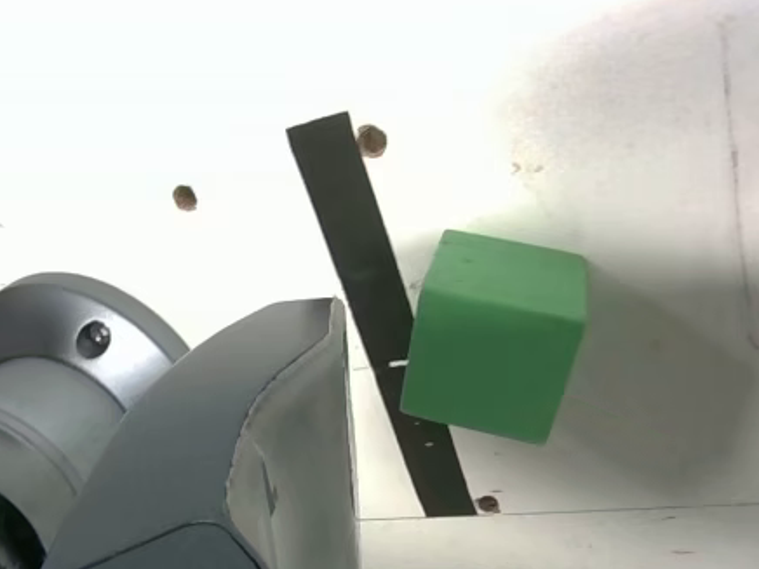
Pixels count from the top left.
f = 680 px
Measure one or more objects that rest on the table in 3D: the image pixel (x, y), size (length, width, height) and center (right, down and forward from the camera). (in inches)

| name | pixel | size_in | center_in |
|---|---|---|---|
| green cube | [497, 334] | [1.5, 1.5, 1.6] | [1.2, 0.5, 7.4] |

